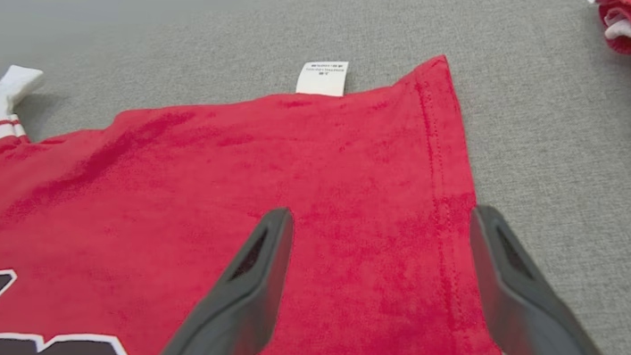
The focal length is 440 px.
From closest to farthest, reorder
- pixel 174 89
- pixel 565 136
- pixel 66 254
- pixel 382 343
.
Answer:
1. pixel 382 343
2. pixel 565 136
3. pixel 66 254
4. pixel 174 89

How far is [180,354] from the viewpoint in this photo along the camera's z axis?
0.237 ft

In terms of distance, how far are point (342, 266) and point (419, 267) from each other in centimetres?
3.0

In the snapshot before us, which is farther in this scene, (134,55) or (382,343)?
(134,55)

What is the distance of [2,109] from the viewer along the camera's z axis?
29.4 cm

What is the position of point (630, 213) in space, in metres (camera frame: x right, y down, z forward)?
(0.122, 0.015, 0.156)

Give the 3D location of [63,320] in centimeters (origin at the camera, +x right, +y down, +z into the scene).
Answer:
(-10.5, 6.0, 20.2)

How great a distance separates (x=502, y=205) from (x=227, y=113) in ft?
0.498

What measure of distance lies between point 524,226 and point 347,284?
0.073 m

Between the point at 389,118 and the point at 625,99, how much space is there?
0.112 m

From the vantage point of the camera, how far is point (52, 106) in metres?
0.328

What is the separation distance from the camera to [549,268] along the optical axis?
155 mm

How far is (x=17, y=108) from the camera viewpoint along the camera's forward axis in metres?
0.338

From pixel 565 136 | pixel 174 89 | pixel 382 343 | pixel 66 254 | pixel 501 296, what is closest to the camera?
pixel 501 296

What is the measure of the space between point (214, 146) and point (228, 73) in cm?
7.7

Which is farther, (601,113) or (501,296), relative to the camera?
(601,113)

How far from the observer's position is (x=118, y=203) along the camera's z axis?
0.772ft

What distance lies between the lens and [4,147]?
27.9 centimetres

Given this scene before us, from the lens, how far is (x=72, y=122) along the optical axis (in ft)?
1.007

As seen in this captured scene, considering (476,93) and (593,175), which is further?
(476,93)

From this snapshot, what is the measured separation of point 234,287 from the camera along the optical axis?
3.29 inches

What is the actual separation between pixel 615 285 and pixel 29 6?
839 millimetres

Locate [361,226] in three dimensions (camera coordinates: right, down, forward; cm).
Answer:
(1.9, 2.0, 18.3)
